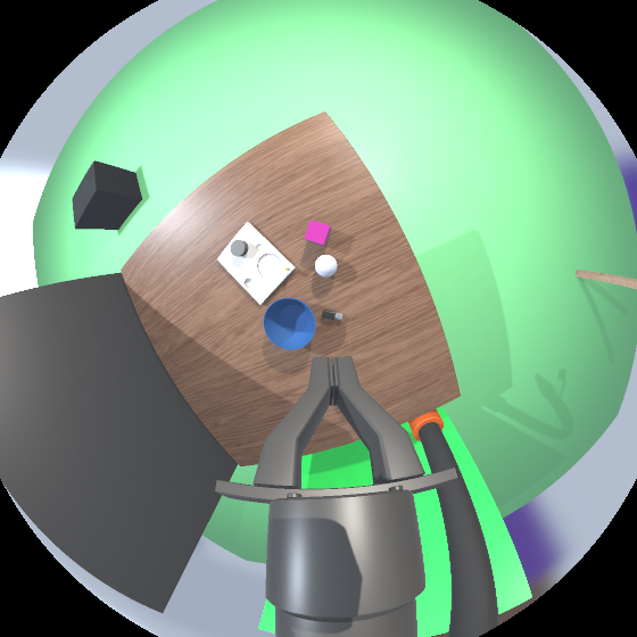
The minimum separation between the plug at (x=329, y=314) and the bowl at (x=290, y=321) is 2.0 cm.
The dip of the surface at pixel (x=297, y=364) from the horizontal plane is 0 deg.
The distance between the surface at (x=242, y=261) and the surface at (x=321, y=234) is 17.7 cm.
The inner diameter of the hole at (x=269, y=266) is 5.4 cm.
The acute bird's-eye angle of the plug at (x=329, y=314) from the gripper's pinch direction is 10 deg.
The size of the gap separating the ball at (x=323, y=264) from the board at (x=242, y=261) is 4.3 cm.
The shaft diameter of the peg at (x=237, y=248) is 3.4 cm.
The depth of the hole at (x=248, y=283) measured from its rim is 0.7 cm.
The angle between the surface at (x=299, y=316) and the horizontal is 1 deg.
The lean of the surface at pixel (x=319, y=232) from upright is 89 deg.
